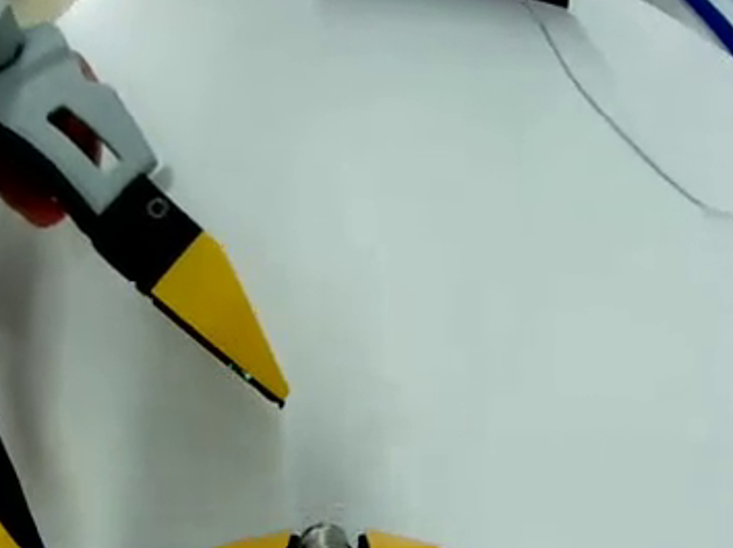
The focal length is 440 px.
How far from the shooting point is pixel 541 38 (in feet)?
0.956

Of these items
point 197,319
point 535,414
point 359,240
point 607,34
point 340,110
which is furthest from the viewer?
point 607,34

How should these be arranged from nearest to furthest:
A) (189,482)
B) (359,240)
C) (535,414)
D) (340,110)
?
(189,482) → (535,414) → (359,240) → (340,110)

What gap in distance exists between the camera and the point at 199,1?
0.850ft

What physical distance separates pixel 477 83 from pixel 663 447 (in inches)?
8.73

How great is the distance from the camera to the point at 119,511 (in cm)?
11.7

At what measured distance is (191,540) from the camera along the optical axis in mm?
118

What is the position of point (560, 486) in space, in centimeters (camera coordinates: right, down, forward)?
(7.8, 8.0, 14.5)

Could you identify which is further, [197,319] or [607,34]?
[607,34]

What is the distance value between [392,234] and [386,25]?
170mm

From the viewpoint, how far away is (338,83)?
0.736 ft

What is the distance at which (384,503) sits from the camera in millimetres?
134

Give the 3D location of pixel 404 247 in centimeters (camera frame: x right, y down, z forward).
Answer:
(1.6, -1.1, 18.1)

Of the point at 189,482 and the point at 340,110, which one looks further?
the point at 340,110

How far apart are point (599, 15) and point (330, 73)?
335mm

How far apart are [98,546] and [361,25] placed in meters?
0.313

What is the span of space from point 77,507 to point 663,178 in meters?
0.360

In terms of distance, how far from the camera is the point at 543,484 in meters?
0.145

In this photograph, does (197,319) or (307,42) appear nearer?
(197,319)

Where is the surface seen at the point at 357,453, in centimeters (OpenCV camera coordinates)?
(-0.3, 6.2, 14.1)

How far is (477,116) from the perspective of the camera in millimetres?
228

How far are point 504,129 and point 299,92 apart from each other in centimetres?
11.2

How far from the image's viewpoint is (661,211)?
0.736ft
